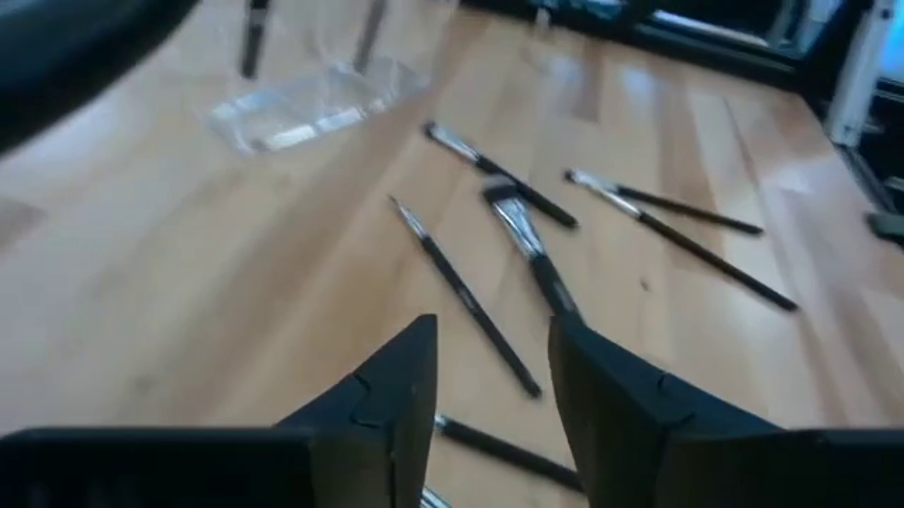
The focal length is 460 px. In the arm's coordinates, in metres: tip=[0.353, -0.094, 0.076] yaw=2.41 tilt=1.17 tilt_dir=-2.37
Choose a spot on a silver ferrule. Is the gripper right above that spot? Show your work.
Silver ferrule: pixel (510, 209)
Going straight down, the gripper lands at: (441, 496)
Error right in the picture ~ 0.036 m
Error up in the picture ~ 0.162 m
Picture right, in the arm's axes = (cos(yaw), sin(yaw)) = (cos(2.41), sin(2.41)) = (-0.744, 0.668)
Picture up, in the arm's axes = (-sin(yaw), cos(yaw)) = (-0.668, -0.744)
Move = error right * picture right + error up * picture up = 0.036 * (-0.744, 0.668) + 0.162 * (-0.668, -0.744) = (-0.135, -0.096) m
New position = tip + move = (0.353, -0.094) + (-0.135, -0.096) = (0.218, -0.190) m
Length of the move = sqrt((-0.135)**2 + (-0.096)**2) = 0.166 m
Lined up (within 0.02 m)? 0.166 >= 0.02, so no
